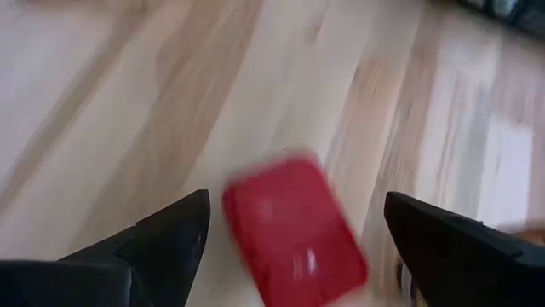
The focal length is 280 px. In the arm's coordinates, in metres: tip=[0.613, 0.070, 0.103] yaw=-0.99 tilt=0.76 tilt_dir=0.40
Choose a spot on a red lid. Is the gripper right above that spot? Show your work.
Red lid: at (293, 229)
Going straight down, the gripper lands at: (296, 206)
Gap right in the picture ~ -0.001 m
Gap up in the picture ~ -0.009 m
Picture right, in the arm's axes = (cos(yaw), sin(yaw)) = (cos(-0.99), sin(-0.99)) = (0.549, -0.836)
Picture up, in the arm's axes = (-sin(yaw), cos(yaw)) = (0.836, 0.549)
Move = gap right * picture right + gap up * picture up = -0.001 * (0.549, -0.836) + (-0.009) * (0.836, 0.549) = (-0.008, -0.004) m
Target = tip + move = (0.613, 0.070) + (-0.008, -0.004) = (0.605, 0.066) m
Length of the move = sqrt((-0.008)**2 + (-0.004)**2) = 0.009 m
Lined up (within 0.02 m)? 0.009 < 0.02, so yes
